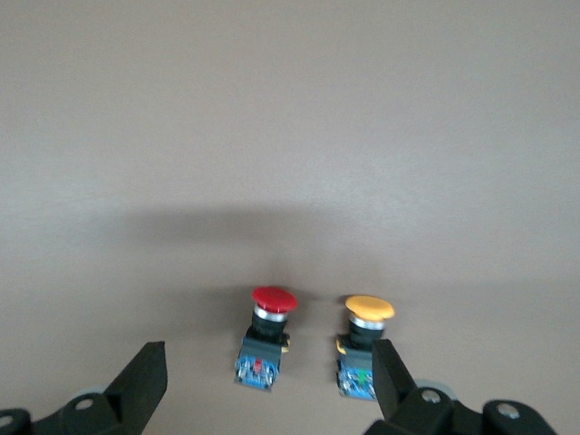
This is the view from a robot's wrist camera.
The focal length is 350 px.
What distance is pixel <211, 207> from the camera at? 304 millimetres.
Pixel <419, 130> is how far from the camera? 296 millimetres.
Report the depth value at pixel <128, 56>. 302 millimetres.
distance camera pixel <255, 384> 283 millimetres.
